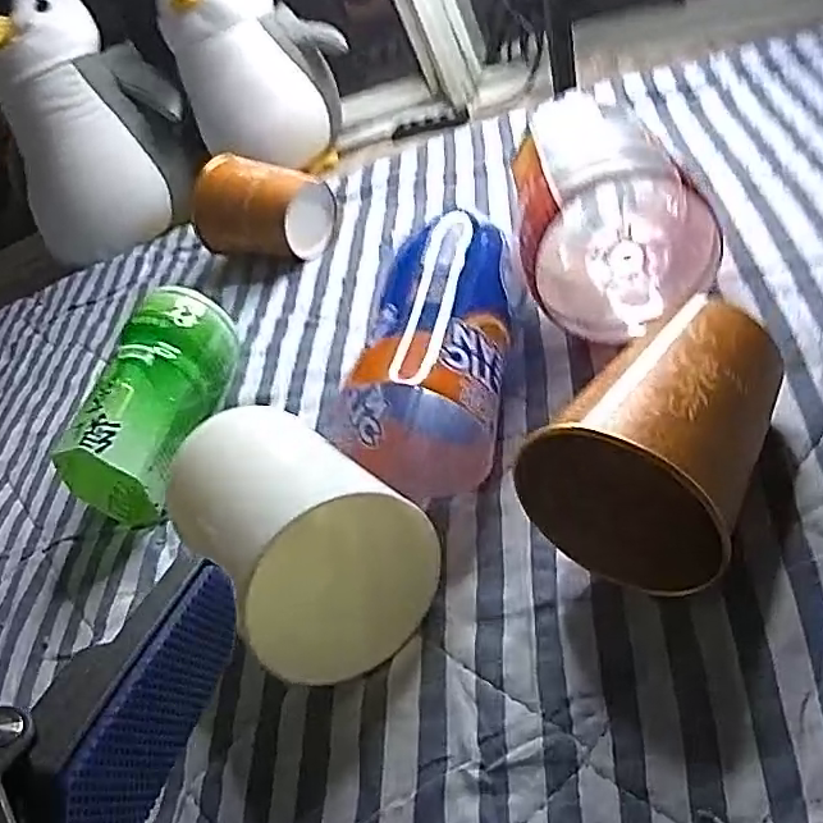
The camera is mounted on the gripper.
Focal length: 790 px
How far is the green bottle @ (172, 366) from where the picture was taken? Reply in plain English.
The depth is 37.3 centimetres.
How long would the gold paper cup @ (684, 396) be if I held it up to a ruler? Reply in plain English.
Looks like 9.8 centimetres.
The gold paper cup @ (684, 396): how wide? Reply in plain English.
Maybe 6.0 centimetres.
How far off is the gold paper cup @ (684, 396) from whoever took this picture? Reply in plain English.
Its depth is about 23.0 centimetres.
